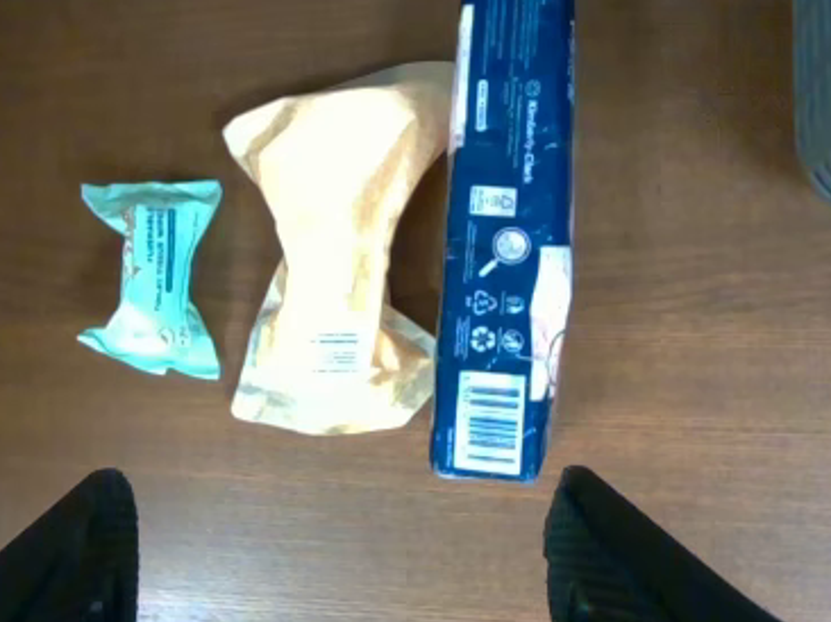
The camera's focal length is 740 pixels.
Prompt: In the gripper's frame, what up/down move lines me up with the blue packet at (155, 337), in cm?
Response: down by 16.3

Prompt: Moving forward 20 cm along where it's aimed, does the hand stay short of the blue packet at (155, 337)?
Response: yes

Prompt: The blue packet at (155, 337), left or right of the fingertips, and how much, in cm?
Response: left by 12.7

